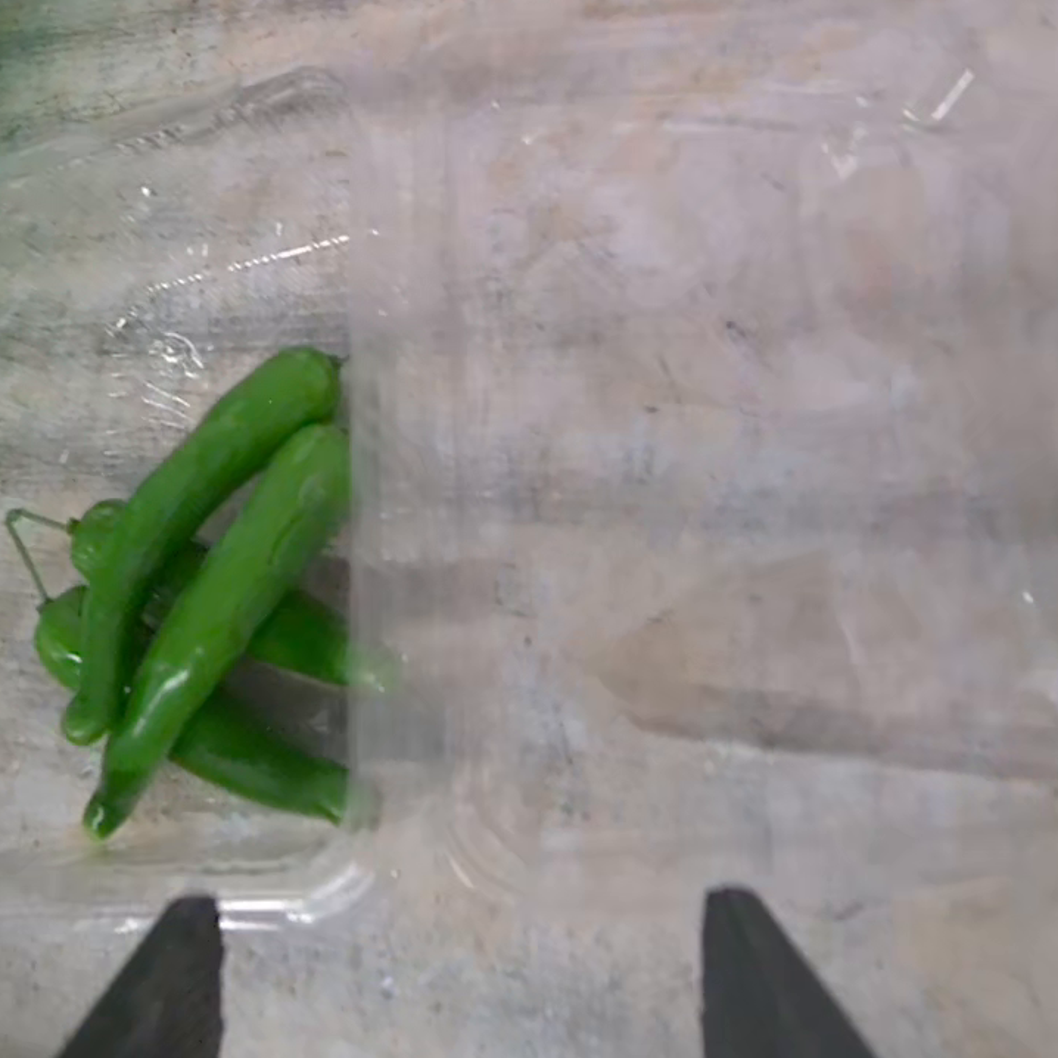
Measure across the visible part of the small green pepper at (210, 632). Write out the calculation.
Actual span: about 10.4 cm
Edges: (86, 820), (342, 435)
Span in pixels = sqrt((342 - 86)^2 + (820 - 435)^2) = 462 px
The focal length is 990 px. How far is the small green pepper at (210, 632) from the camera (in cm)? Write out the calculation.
Depth = focal length * actual span / span in pixels = 990 * 10.4 / 462 = 22.3 cm
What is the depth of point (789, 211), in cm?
23.9
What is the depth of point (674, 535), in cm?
22.4
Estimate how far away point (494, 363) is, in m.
0.26
